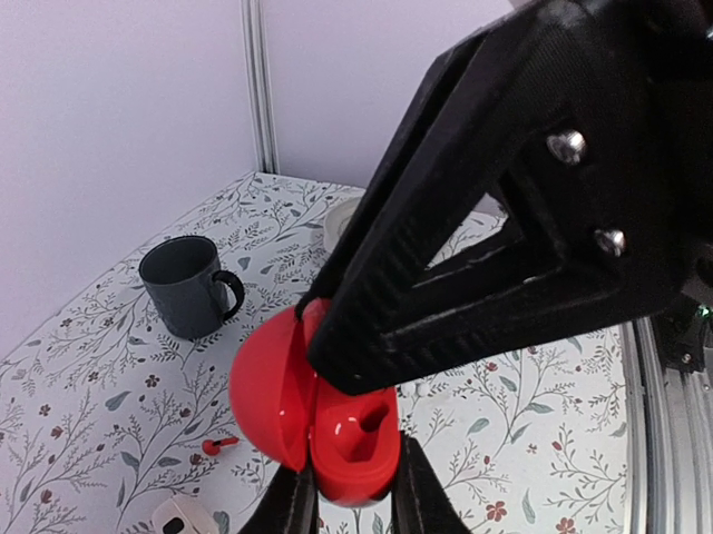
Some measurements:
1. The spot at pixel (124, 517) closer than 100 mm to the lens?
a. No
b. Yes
a.
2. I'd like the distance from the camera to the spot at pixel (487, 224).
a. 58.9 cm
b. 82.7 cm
a.
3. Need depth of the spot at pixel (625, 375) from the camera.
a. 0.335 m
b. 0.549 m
a.
